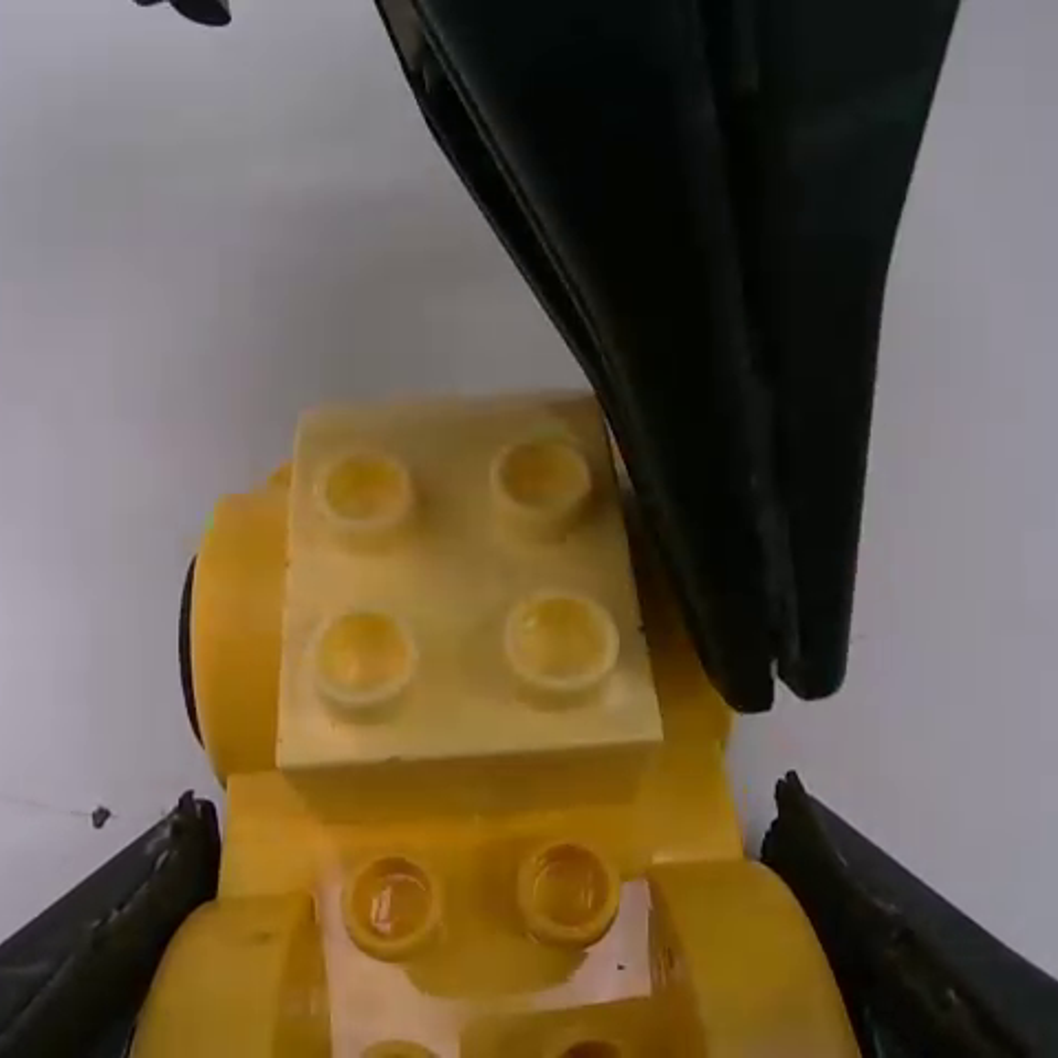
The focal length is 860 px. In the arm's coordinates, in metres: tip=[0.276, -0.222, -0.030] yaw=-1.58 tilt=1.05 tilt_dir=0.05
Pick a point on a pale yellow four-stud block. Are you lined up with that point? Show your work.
Pale yellow four-stud block: at (455, 554)
Where the gripper would land if lowered straight down: (484, 849)
Gap right in the picture ≈ 0.001 m
Gap up in the picture ≈ 0.021 m
Picture right, in the arm's axes = (cos(yaw), sin(yaw)) = (cos(-1.58), sin(-1.58)) = (-0.009, -1.000)
Picture up, in the arm's axes = (-sin(yaw), cos(yaw)) = (1.000, -0.009)
Move = gap right · picture right + gap up · picture up = 0.001 · (-0.009, -1.000) + 0.021 · (1.000, -0.009) = (0.021, -0.001) m
Goal = tip + move = (0.276, -0.222) + (0.021, -0.001) = (0.297, -0.223) m
Length of the move = √(0.021² + (-0.001)²) = 0.021 m
Lined up (within 0.02 m)? 0.021 ≥ 0.02, so no
